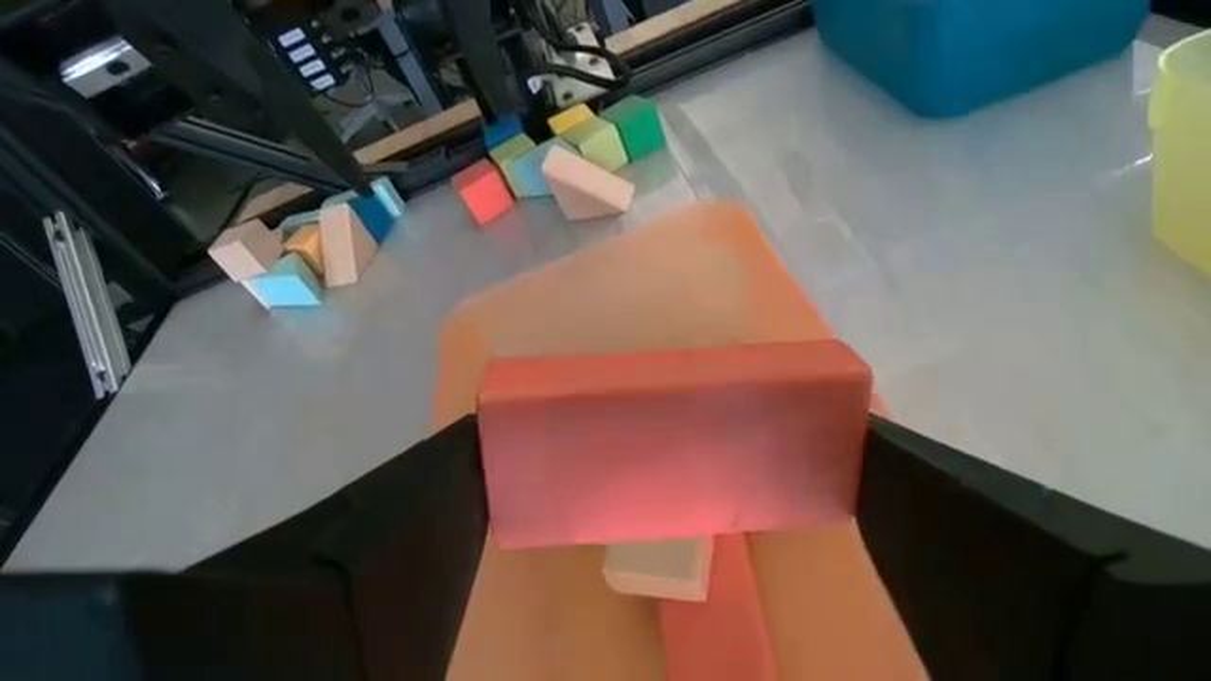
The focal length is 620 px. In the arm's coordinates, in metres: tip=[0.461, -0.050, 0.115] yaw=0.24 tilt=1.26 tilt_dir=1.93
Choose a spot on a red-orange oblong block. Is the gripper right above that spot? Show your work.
Red-orange oblong block: at (661, 439)
Where the gripper would land: (665, 448)
Gap right in the image: about 0.003 m
Gap up in the image: about -0.009 m
Image right, in the arm's axes = (cos(yaw), sin(yaw)) = (cos(0.24), sin(0.24)) = (0.971, 0.238)
Image up, in the arm's axes = (-sin(yaw), cos(yaw)) = (-0.238, 0.971)
Move = gap right * image right + gap up * image up = 0.003 * (0.971, 0.238) + (-0.009) * (-0.238, 0.971) = (0.005, -0.008) m
Goal = tip + move = (0.461, -0.050) + (0.005, -0.008) = (0.466, -0.058) m
Distance to move = sqrt(0.005^2 + (-0.008)^2) = 0.009 m
Lined up (within 0.02 m)? 0.009 < 0.02, so yes
